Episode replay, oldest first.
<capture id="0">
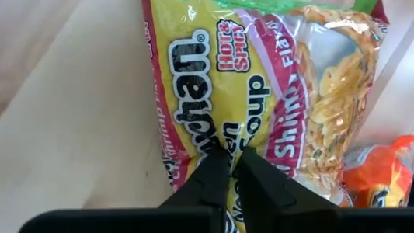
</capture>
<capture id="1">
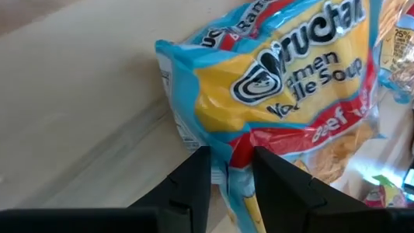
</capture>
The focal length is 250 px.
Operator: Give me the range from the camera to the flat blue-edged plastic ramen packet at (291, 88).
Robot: 10.6 cm
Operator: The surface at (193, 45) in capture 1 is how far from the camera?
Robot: 8.9 cm
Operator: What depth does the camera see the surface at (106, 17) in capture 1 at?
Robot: 8.3 cm
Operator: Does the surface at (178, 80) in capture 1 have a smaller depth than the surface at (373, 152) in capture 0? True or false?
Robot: true
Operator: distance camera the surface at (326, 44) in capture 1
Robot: 11.1 cm
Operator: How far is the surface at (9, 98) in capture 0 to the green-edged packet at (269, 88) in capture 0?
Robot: 9.8 cm
